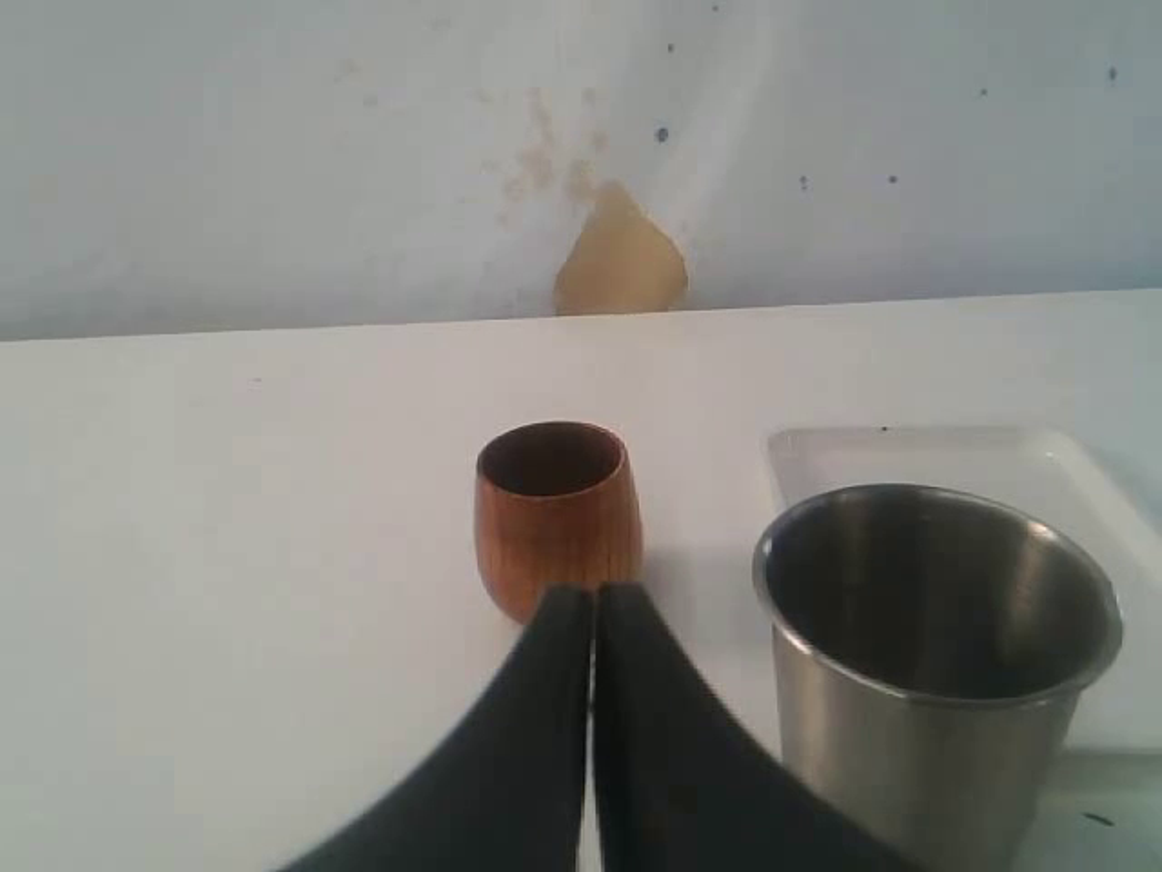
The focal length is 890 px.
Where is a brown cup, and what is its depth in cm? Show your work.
Location: (558, 522)
Opposite edges: (477, 530), (638, 507)
Size in pixels = √((638 - 477)² + (530 - 507)²) = 163 px
Physical size ≈ 6.9 cm
Distance from the camera = focal length · physical size / size in pixels = 890 · 6.9 / 163 = 37.7 cm
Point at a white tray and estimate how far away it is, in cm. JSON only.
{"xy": [1035, 471], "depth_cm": 49.7}
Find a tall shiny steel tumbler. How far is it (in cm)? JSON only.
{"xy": [946, 625], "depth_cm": 32.0}
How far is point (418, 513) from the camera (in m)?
0.492
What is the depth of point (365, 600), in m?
0.431
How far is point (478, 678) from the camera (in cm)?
37.1
